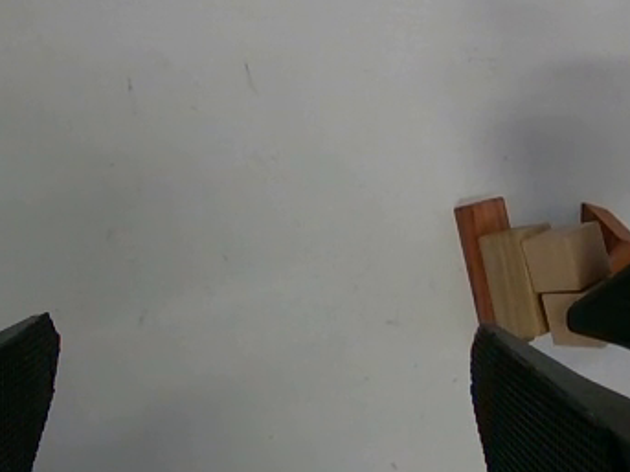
camera-to-pixel x=351, y=259 distance - 388 mm.
range pixel x=63, y=388 to pixel x=208, y=395 - 67 mm.
Euclidean distance pixel x=320, y=241 to pixel x=41, y=142 - 147 mm.
